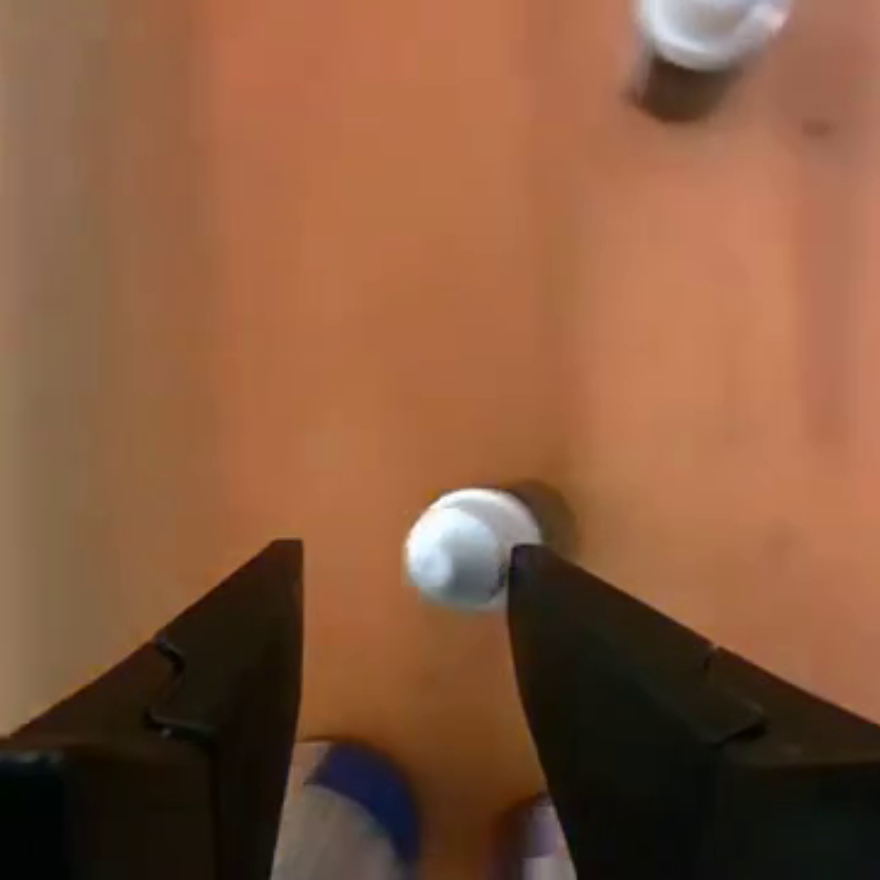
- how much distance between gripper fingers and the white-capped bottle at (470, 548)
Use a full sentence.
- Distance from the claw tips to the white-capped bottle at (470, 548) is estimated at 16 millimetres.
